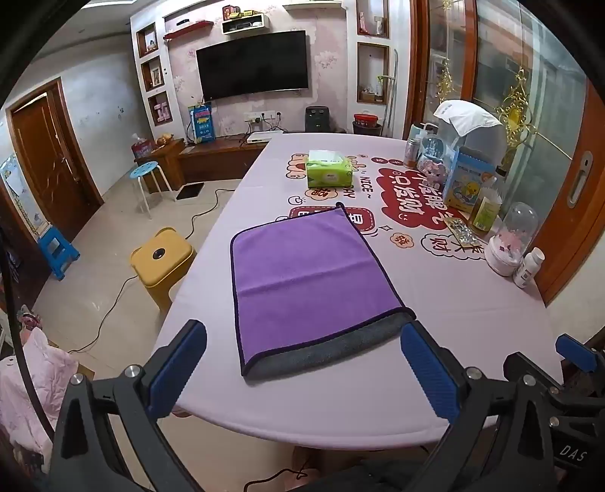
Of the spot at pixel (253, 373) and the towel at (302, 273), the one with the larger depth is the towel at (302, 273).
In this image, the depth of the spot at pixel (372, 449) is roughly 9.3 inches.
The picture puts the spot at pixel (124, 115) at a depth of 90.2 inches.
In camera coordinates, the spot at pixel (191, 231) has a depth of 68.2 inches.
